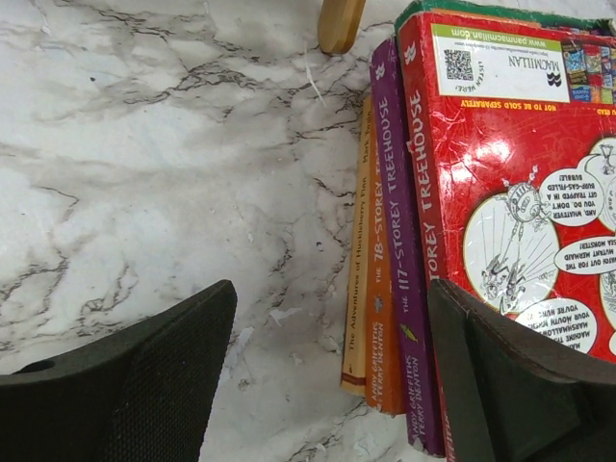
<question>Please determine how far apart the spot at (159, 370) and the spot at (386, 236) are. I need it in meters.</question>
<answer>0.143 m</answer>
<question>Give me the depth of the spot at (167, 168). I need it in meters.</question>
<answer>0.211 m</answer>
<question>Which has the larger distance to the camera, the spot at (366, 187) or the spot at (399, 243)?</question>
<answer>The spot at (366, 187)</answer>
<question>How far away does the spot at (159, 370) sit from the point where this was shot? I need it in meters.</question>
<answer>0.091 m</answer>
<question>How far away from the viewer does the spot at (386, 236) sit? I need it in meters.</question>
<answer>0.212 m</answer>
